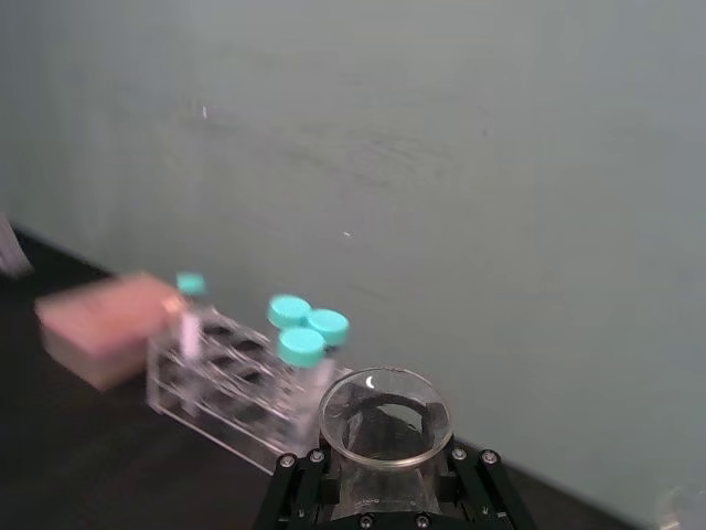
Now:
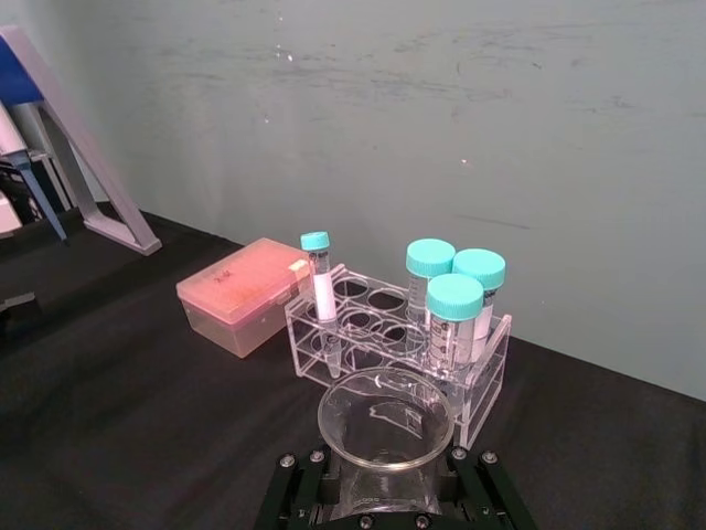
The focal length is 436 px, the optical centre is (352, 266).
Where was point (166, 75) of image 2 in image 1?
[72, 94]
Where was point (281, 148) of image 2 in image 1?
[181, 190]
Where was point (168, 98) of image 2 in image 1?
[69, 117]
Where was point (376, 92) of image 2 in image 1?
[279, 159]
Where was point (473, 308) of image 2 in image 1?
[314, 359]
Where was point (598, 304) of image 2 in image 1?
[442, 374]
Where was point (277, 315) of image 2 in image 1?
[140, 348]
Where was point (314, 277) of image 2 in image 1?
[184, 316]
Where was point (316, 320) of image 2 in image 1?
[179, 357]
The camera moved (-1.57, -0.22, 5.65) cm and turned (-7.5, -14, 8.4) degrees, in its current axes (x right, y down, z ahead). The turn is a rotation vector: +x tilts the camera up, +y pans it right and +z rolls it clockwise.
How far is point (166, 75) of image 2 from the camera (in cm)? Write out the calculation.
Same point in image 1: (72, 94)
Lens distortion: small
Without the rotation = (72, 94) rotated by (7.5, 14, -8.4) degrees = (171, 84)
Shift in y = 84 - 75 = 9 px, too small to triangulate
Estimated depth ≈ 94.9 cm
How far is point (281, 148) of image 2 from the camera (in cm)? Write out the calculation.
Same point in image 1: (181, 190)
Lens distortion: small
Without the rotation = (181, 190) rotated by (7.5, 14, -8.4) degrees = (279, 154)
Shift in y = 154 - 148 = 6 px, too small to triangulate
Estimated depth ≈ 85.3 cm
